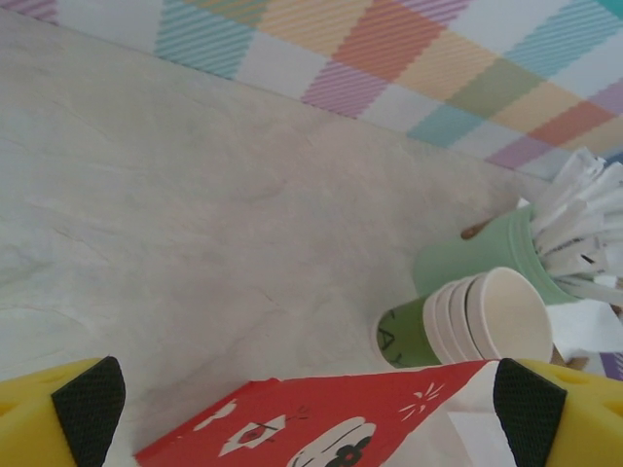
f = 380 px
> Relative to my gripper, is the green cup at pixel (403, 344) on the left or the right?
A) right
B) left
A)
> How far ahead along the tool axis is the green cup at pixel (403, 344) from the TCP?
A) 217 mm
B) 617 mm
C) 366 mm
A)
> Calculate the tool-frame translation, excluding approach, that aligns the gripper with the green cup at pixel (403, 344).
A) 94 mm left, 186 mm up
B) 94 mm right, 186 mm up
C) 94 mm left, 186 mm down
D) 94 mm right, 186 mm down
D)
